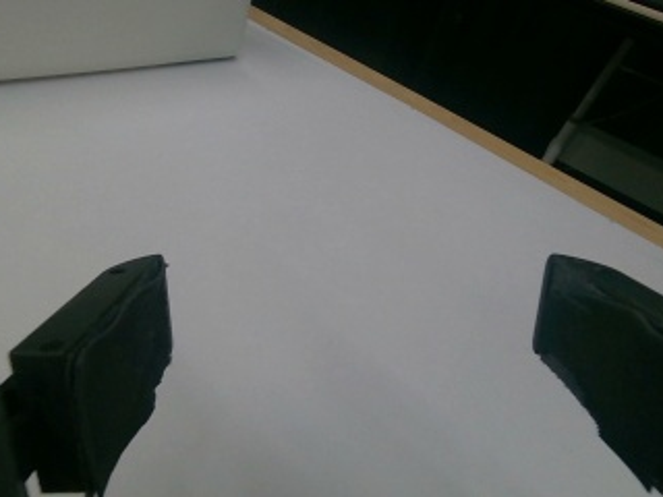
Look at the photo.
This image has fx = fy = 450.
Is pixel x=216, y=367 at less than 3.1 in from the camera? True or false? False
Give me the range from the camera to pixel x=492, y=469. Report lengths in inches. Roughly 7.1 in
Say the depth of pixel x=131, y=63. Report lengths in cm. Roughly 33.8 cm
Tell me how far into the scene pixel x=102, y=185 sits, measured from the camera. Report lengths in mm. Roughly 239 mm
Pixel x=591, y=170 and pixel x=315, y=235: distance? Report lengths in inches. Roughly 64.5 in
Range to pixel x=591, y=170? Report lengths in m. Roughly 1.595 m
